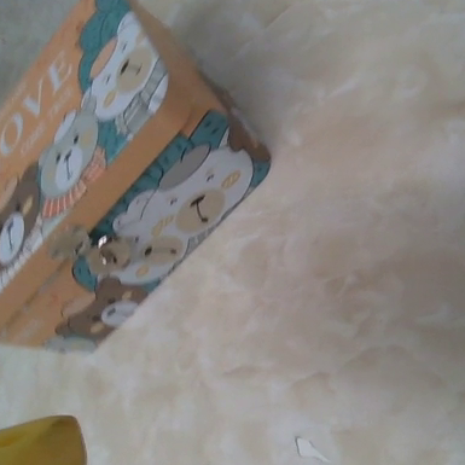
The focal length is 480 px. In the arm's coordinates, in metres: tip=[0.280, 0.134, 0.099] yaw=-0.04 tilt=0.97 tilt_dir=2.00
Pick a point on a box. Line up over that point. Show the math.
Box: pixel (114, 158)
Where the gripper would land: (447, 440)
Offset right in the picture ≈ -0.100 m
Offset up in the picture ≈ 0.109 m
Picture right, in the arm's axes = (cos(yaw), sin(yaw)) = (cos(-0.04), sin(-0.04)) = (0.999, -0.040)
Picture up, in the arm's axes = (-sin(yaw), cos(yaw)) = (0.040, 0.999)
Move = offset right × picture right + offset up × picture up = -0.100 × (0.999, -0.040) + 0.109 × (0.040, 0.999) = (-0.096, 0.113) m
Goal = tip + move = (0.280, 0.134) + (-0.096, 0.113) = (0.184, 0.247) m
Length of the move = √((-0.096)² + 0.113²) = 0.148 m
Lined up already (within 0.02 m)? 0.148 ≥ 0.02, so no
